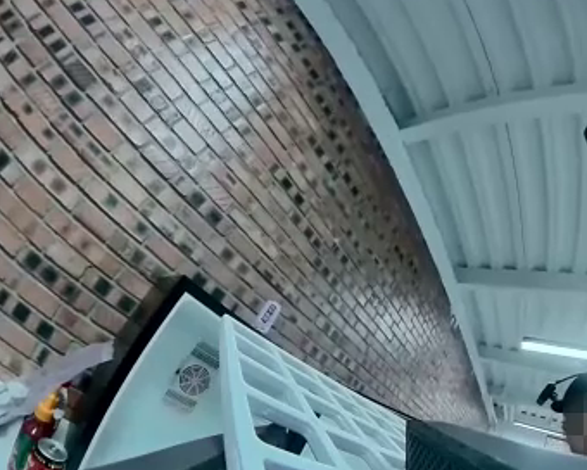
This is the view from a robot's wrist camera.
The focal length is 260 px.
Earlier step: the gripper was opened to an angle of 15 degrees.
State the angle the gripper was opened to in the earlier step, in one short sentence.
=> The gripper was opened to 15 degrees.
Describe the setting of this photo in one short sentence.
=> It is an indoor space with a brick wall and a pale ribbed ceiling with beams.
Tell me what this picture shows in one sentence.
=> A tilted, wide-angle view shows a patterned brick wall beside a pale beamed ceiling, with a white grid-like structure at the bottom and a bottle and a can in the lower left corner.
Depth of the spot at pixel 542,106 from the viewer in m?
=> 0.942 metres from the camera.
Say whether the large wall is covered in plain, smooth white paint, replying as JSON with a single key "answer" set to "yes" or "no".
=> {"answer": "no"}
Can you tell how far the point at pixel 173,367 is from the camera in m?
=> The depth is 0.583 metres.
